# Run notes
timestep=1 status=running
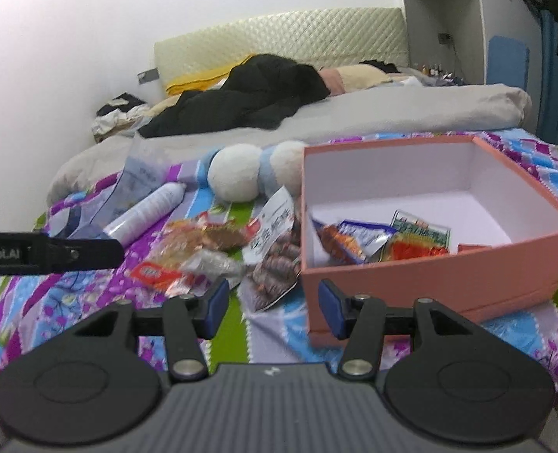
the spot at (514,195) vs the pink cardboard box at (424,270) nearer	The pink cardboard box at (424,270).
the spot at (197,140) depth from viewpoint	81.4 centimetres.
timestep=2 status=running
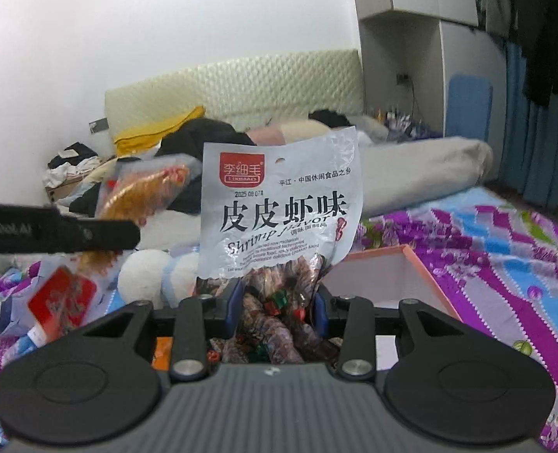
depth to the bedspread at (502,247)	48.6 centimetres.
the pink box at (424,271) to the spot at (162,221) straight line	66.0 centimetres.
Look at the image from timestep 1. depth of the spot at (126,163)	52.7 centimetres.
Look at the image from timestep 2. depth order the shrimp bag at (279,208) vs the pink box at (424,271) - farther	The pink box.
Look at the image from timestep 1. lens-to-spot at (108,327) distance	7.5 centimetres.
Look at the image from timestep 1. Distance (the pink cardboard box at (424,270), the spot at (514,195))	28.0 centimetres.
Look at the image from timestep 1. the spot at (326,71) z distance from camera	118.6 centimetres.
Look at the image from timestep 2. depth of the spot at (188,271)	47.0 centimetres.
